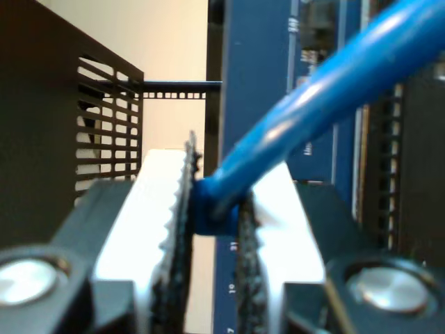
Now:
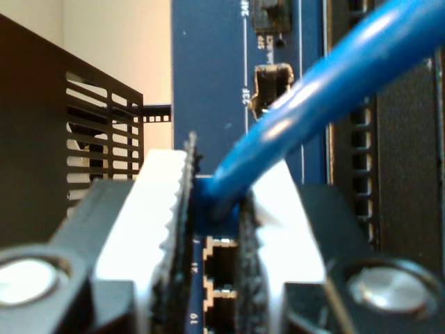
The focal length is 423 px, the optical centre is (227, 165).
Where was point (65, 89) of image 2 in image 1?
[76, 68]
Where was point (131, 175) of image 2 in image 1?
[129, 154]
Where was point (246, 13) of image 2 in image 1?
[293, 29]
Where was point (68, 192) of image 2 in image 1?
[75, 168]
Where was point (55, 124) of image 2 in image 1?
[65, 102]
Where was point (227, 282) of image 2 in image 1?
hidden
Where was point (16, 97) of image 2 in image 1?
[32, 74]
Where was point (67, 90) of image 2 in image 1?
[79, 68]
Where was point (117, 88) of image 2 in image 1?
[120, 65]
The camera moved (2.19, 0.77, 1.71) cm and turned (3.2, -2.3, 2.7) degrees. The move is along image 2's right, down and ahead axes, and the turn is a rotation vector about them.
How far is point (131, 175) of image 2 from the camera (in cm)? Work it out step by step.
In image 1: (129, 154)
Lens distortion: small
Without the rotation = (129, 154) rotated by (-3.2, 2.3, -2.7) degrees = (147, 182)
Parallax in x = 147 - 131 = 16 px
Pixels from centre = 147 - 227 = -80 px
Depth = (focal length · move right - pixels from centre · move ahead) / parallax = (423 · 2.19 - (-80) · 1.71) / 16 = (926.37 - (-136.8)) / 16 = 1063.17 / 16 = 66.4 cm
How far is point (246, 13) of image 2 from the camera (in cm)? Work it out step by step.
In image 1: (293, 29)
Lens distortion: small
Without the rotation = (293, 29) rotated by (-3.2, 2.3, -2.7) degrees = (303, 51)
Parallax in x = 303 - 246 = 57 px
Pixels from centre = 303 - 227 = 76 px
Depth = (focal length · move right - pixels from centre · move ahead) / parallax = (423 · 2.19 - 76 · 1.71) / 57 = (926.37 - 129.96) / 57 = 796.41 / 57 = 14.0 cm
